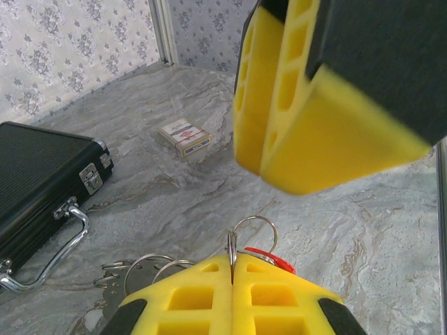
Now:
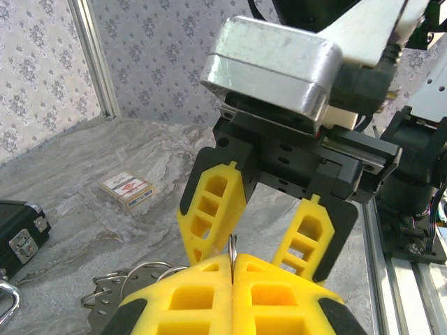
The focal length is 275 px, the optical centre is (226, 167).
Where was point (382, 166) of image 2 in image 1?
moved
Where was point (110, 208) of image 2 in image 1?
[167, 153]
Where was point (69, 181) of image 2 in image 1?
[129, 123]
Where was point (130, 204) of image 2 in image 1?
[187, 152]
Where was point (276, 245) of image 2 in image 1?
[336, 210]
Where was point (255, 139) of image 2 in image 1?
moved
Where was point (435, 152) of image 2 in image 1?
moved
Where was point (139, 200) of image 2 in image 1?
[196, 148]
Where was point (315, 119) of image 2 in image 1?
moved
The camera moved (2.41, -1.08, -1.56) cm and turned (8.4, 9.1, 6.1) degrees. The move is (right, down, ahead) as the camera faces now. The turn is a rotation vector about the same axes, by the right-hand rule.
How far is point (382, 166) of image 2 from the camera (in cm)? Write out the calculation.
In image 1: it moved, so can't triangulate
Depth by eye ~ 13.4 cm
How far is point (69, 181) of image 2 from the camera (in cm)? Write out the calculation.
In image 1: (129, 123)
Lens distortion: small
Corrected for the turn = (129, 123) rotated by (-8.4, -9.1, -6.1) degrees = (76, 176)
Disparity in x = 76 - 69 = 7 px, too small to triangulate
Depth by eye ~ 52.5 cm
